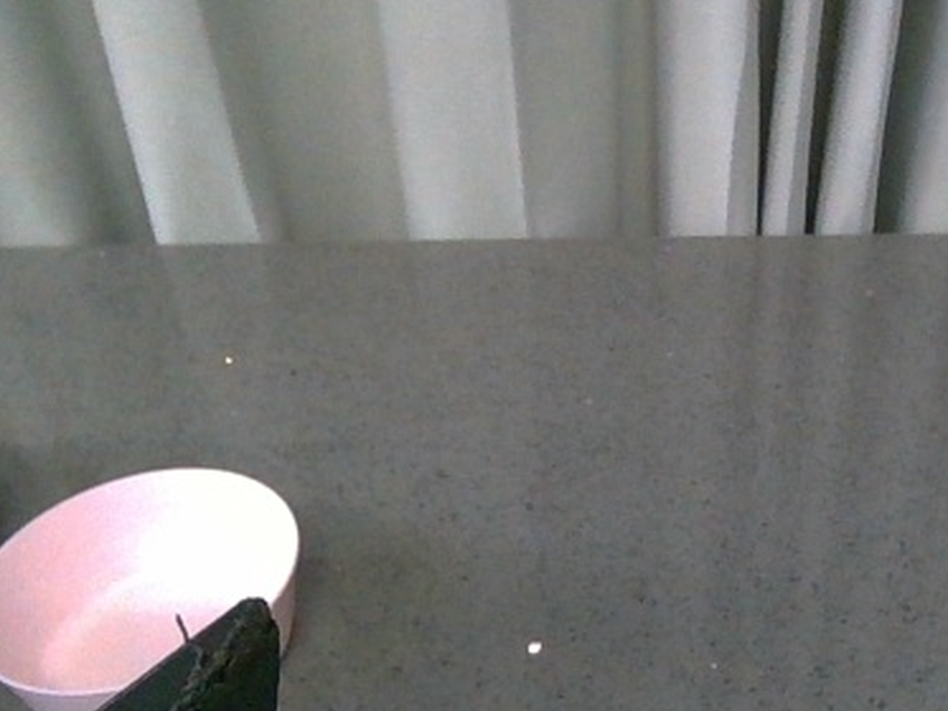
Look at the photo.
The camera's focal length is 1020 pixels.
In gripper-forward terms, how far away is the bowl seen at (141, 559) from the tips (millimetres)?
263 mm
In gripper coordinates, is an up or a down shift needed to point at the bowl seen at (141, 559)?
down
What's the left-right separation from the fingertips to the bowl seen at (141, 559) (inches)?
left: 8.3 in
